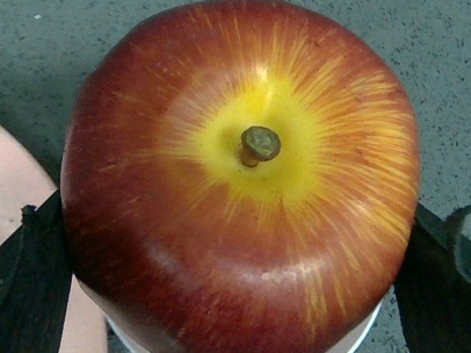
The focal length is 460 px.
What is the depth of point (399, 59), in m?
0.27
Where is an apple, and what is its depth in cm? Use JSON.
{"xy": [240, 167], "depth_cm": 8.0}
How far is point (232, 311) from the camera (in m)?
0.07
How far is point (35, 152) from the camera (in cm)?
20.5
